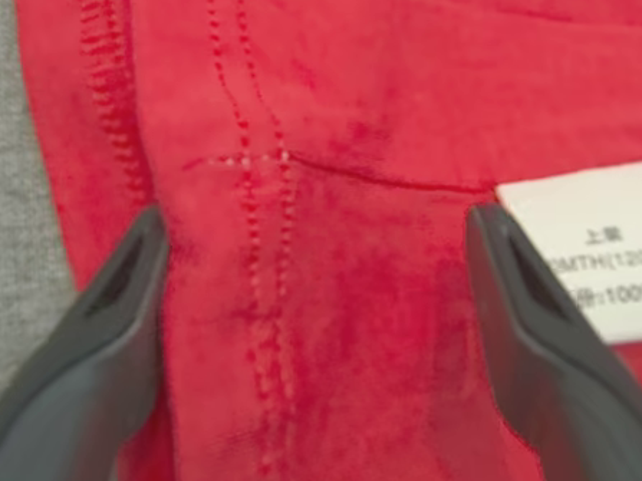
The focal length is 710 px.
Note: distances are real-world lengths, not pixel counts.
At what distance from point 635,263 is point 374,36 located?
0.06 metres

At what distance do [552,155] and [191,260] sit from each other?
6.8 cm

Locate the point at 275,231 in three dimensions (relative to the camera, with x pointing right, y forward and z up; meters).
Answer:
(-0.007, 0.104, 0.001)

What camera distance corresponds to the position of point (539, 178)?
0.12 m

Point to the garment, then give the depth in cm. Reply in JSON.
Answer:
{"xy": [532, 26], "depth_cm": 13.6}

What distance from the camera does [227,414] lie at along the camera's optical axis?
0.314ft

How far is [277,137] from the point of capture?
0.11 metres

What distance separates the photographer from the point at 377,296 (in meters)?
0.11

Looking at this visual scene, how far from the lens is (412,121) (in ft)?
0.40

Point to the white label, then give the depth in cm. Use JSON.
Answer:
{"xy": [603, 249], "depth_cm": 10.3}

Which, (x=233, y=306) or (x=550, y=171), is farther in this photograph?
(x=550, y=171)

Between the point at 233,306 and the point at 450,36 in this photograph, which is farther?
the point at 450,36

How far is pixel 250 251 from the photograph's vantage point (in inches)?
4.00

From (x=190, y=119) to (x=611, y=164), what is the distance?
75 mm

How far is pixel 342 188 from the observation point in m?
0.11

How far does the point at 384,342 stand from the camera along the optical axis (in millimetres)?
111

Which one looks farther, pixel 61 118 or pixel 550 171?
pixel 550 171

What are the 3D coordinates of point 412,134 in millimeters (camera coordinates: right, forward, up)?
(16, 122, 19)

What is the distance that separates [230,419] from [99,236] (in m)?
0.03
